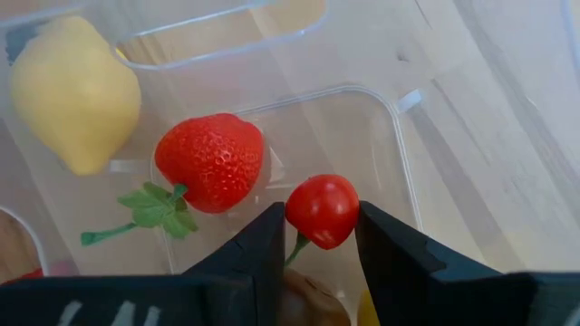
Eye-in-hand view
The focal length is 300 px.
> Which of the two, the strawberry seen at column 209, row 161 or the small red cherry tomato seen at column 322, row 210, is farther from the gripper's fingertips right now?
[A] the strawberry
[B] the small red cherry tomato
A
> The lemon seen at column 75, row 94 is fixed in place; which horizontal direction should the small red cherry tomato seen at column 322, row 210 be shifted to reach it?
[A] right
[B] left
B
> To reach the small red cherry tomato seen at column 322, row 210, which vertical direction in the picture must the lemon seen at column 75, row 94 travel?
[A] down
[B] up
A
